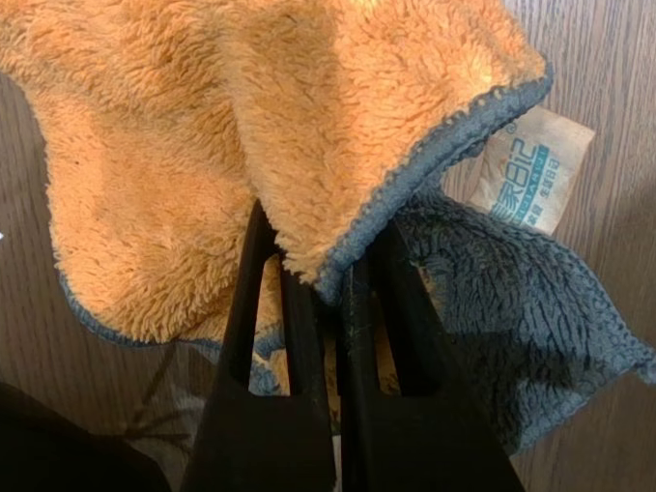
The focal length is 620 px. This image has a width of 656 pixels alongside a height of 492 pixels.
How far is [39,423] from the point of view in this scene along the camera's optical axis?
529 millimetres

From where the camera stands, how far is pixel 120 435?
1.775ft

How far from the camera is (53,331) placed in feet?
1.615

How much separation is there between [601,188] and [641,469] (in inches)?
12.27

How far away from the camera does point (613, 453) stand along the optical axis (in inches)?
24.49

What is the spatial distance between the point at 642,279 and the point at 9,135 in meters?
0.511

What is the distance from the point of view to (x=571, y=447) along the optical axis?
0.613m

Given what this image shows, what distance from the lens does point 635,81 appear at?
1.511ft

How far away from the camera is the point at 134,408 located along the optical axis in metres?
0.530

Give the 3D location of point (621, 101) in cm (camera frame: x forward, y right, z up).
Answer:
(46.6, 21.0, 10.5)

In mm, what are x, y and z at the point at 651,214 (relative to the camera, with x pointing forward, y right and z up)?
(511, 250, 26)

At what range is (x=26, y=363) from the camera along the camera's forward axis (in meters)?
0.503
